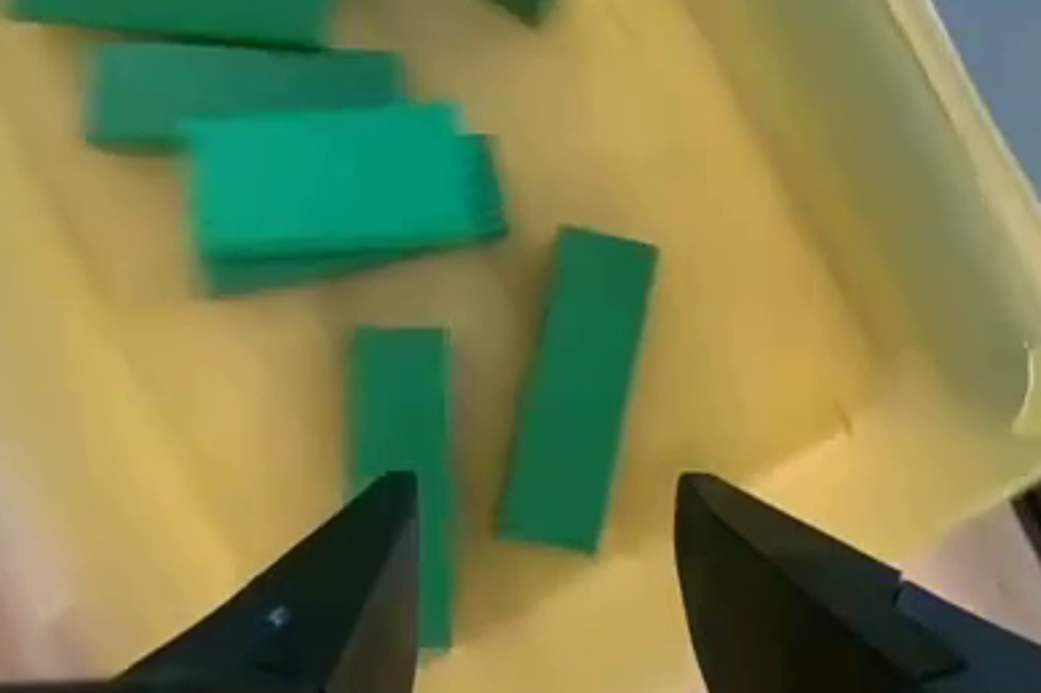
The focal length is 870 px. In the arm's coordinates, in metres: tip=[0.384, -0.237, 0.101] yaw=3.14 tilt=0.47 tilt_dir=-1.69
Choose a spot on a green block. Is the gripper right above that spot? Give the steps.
Green block: at (563, 466)
Going straight down, the gripper lands at: (511, 482)
Offset right in the image ~ 0.011 m
Offset up in the image ~ 0.003 m
Image right, in the arm's axes = (cos(yaw), sin(yaw)) = (cos(3.14), sin(3.14)) = (-1.000, 0.002)
Image up, in the arm's axes = (-sin(yaw), cos(yaw)) = (-0.002, -1.000)
Move = offset right * image right + offset up * image up = 0.011 * (-1.000, 0.002) + 0.003 * (-0.002, -1.000) = (-0.011, -0.003) m
Target = tip + move = (0.384, -0.237) + (-0.011, -0.003) = (0.373, -0.240) m
Length of the move = sqrt((-0.011)**2 + (-0.003)**2) = 0.011 m
Lined up (within 0.02 m)? 0.011 < 0.02, so yes
